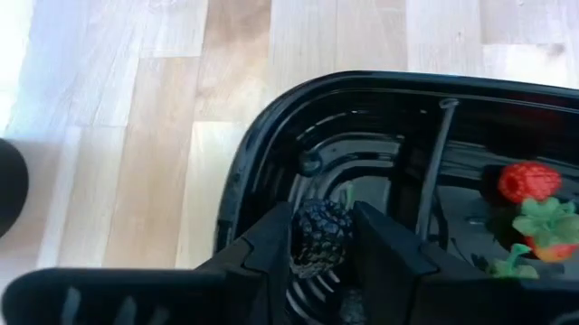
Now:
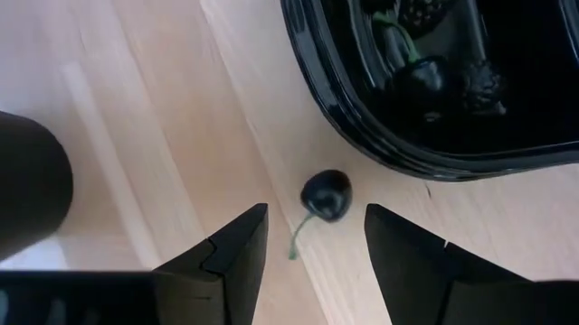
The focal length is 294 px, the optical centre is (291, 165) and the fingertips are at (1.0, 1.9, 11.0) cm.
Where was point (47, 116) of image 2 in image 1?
[33, 153]
